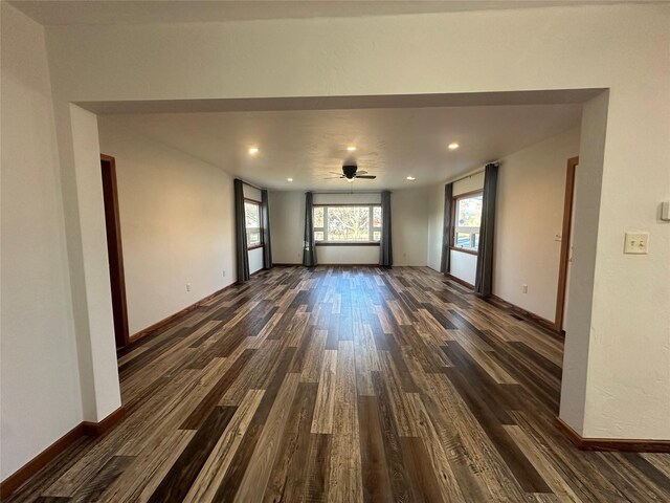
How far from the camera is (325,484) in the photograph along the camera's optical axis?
4.44 ft

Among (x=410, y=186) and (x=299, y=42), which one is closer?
(x=299, y=42)

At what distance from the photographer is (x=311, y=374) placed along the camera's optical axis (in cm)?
235

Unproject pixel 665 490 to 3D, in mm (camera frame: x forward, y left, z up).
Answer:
(1327, -1636, -1185)

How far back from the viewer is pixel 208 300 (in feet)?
15.2

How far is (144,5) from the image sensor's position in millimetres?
1344

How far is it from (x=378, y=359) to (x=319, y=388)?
2.31 feet

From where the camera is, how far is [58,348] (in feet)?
5.16

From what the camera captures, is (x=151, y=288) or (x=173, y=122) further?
(x=151, y=288)

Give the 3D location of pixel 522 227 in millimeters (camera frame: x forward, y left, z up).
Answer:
(3932, -2758, 346)

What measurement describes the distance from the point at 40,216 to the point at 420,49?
2.25 metres

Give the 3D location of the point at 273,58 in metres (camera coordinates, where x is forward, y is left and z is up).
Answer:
(1.46, 0.33, 1.05)

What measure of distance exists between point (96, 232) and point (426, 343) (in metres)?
3.03

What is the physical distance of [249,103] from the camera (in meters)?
1.55

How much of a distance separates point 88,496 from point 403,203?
26.0 feet

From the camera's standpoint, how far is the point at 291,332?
3.27 m

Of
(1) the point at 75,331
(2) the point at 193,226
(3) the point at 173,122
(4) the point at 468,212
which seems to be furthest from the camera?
(4) the point at 468,212

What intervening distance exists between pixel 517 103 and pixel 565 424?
200 cm

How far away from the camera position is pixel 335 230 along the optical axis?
8273mm

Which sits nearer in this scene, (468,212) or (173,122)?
(173,122)

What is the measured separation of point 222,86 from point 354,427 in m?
2.19

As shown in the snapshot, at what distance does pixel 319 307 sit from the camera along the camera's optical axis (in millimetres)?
4273

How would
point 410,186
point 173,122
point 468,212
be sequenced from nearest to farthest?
point 173,122 < point 468,212 < point 410,186
